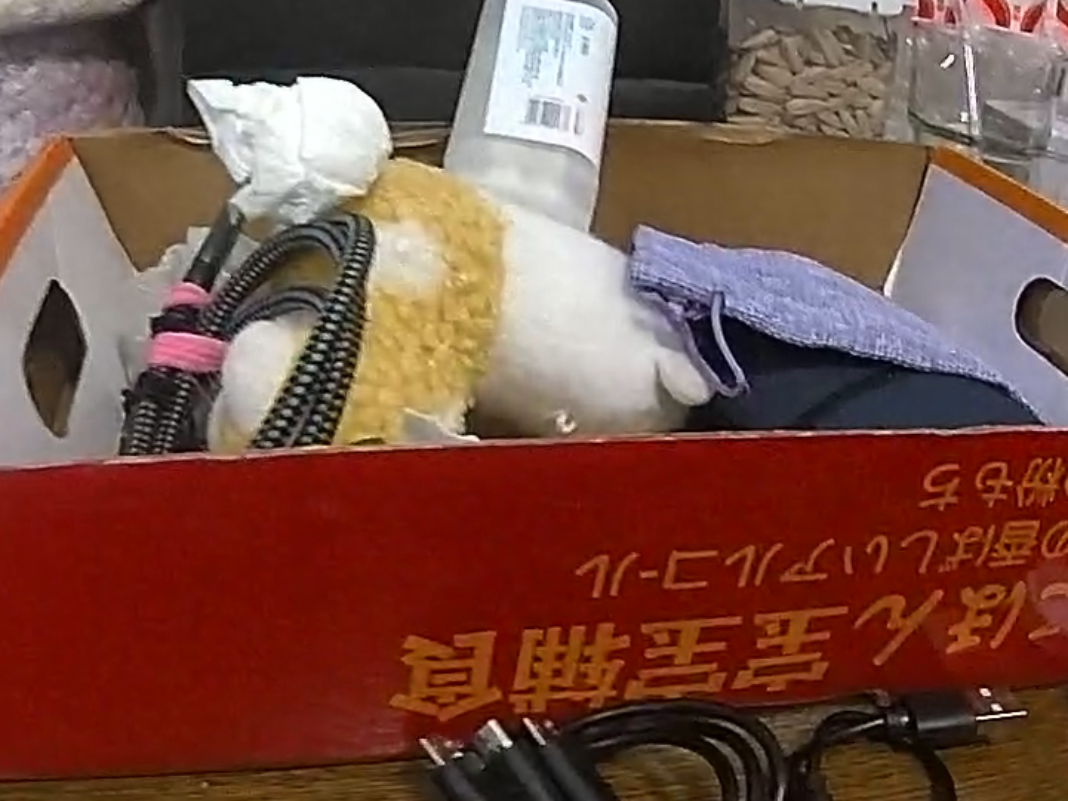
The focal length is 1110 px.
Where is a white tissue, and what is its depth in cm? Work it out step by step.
Pixel: (298, 148)
Edge pixels: (217, 152), (390, 147)
Span in pixels = √((390 − 217)² + (152 − 147)²) = 173 px
Real span ≈ 4.0 cm
Depth = focal length × real span ÷ span in pixels = 1110 × 4.0 ÷ 173 = 25.7 cm
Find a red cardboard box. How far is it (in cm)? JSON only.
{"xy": [92, 610], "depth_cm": 17.7}
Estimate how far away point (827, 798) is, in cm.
19.6
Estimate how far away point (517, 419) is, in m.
0.29
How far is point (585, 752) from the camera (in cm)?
19.6
